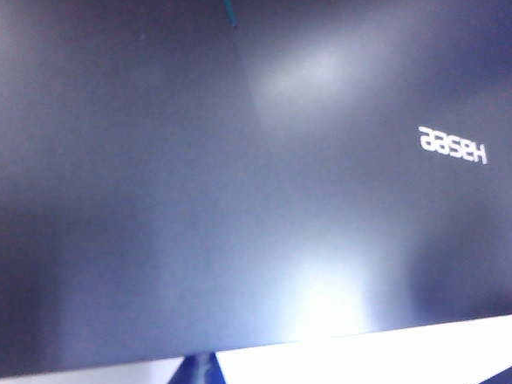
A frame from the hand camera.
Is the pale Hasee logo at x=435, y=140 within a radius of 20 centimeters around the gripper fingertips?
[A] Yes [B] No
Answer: A
